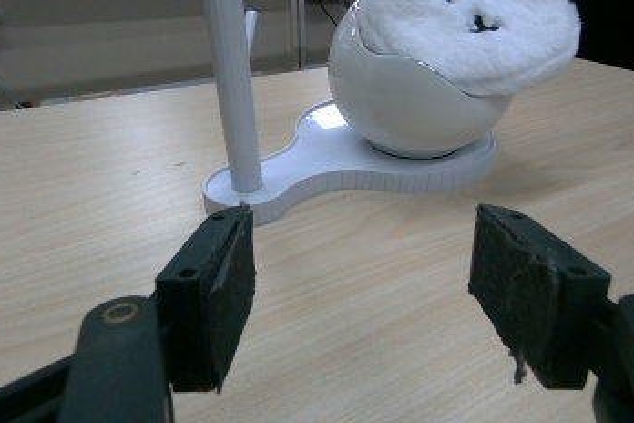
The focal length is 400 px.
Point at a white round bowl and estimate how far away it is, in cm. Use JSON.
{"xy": [418, 117], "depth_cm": 24.9}
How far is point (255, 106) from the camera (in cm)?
42.3
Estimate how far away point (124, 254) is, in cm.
22.2
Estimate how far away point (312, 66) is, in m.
1.77
